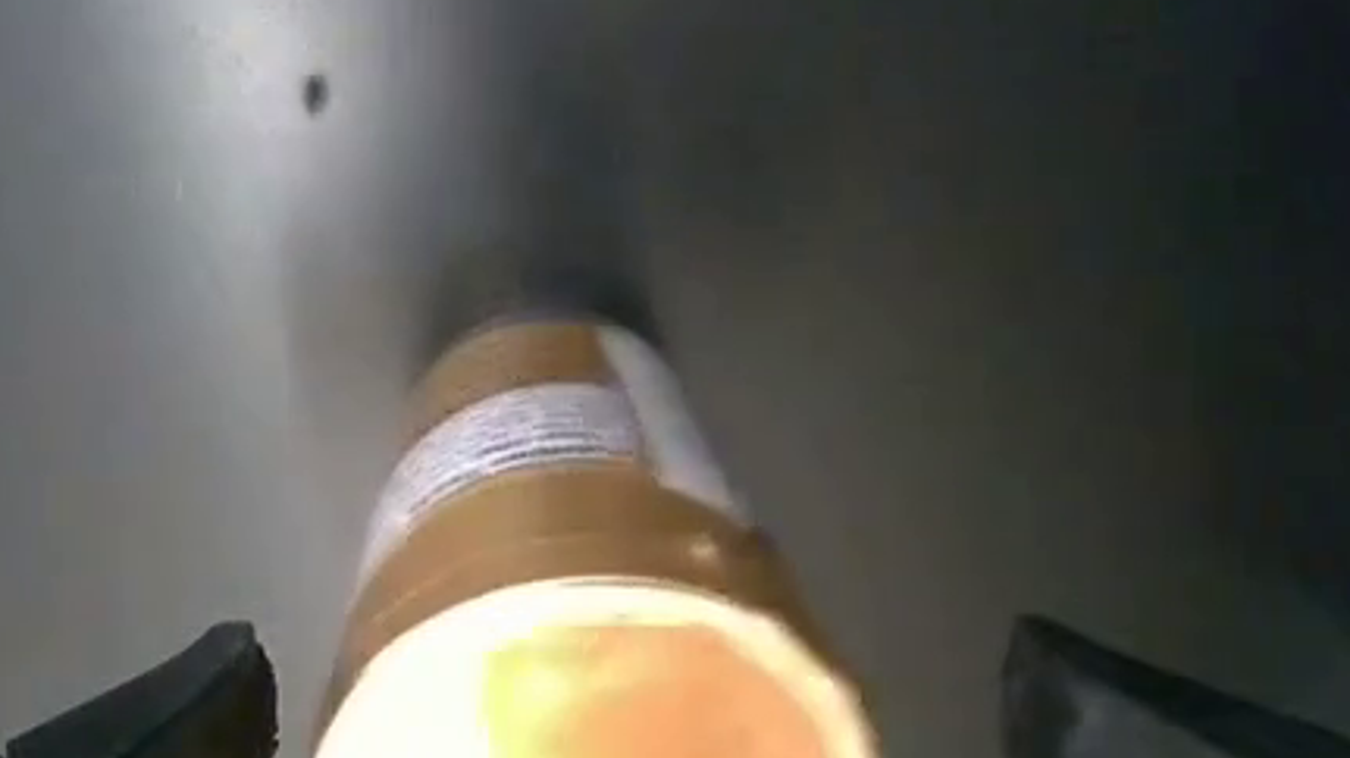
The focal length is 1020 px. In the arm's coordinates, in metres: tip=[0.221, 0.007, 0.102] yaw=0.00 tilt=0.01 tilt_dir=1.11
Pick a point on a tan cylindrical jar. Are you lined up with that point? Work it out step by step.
Tan cylindrical jar: pixel (581, 693)
Going straight down, the gripper lands at: (635, 676)
Offset right in the picture ≈ -0.007 m
Offset up in the picture ≈ 0.003 m
Picture right, in the arm's axes = (cos(yaw), sin(yaw)) = (cos(0.00), sin(0.00)) = (1.000, 0.000)
Picture up, in the arm's axes = (-sin(yaw), cos(yaw)) = (0.000, 1.000)
Move = offset right × picture right + offset up × picture up = -0.007 × (1.000, 0.000) + 0.003 × (0.000, 1.000) = (-0.007, 0.003) m
Goal = tip + move = (0.221, 0.007) + (-0.007, 0.003) = (0.214, 0.010) m
Length of the move = √((-0.007)² + 0.003²) = 0.008 m
Lined up (within 0.02 m)? 0.008 < 0.02, so yes
